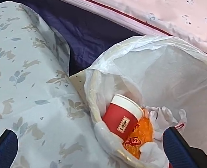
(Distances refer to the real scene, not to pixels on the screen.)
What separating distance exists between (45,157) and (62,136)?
0.112ft

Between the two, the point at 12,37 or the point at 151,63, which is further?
the point at 151,63

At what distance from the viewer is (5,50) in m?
0.312

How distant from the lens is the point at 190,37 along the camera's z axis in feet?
1.081

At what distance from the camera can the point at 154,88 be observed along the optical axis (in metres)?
0.420

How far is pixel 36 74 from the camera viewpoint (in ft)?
0.928

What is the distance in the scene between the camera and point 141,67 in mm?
369

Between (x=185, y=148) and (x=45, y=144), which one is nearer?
(x=185, y=148)

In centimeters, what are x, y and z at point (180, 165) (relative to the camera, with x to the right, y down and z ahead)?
(4.1, 4.3, 9.1)

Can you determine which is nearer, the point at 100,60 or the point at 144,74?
the point at 100,60

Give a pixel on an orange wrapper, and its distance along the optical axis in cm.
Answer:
(140, 138), 37.2 cm

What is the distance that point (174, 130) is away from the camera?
0.107m

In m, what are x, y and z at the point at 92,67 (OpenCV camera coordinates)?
(-0.016, -0.024, 0.278)

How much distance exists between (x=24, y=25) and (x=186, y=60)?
327mm

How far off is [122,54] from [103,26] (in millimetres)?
314

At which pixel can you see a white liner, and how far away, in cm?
(199, 71), 34.2 cm

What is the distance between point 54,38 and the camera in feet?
1.842

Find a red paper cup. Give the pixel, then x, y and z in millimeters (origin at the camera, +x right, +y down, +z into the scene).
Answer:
[123,117], at (36, 59, 346)

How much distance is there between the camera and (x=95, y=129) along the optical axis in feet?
0.754

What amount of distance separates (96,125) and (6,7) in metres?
0.373
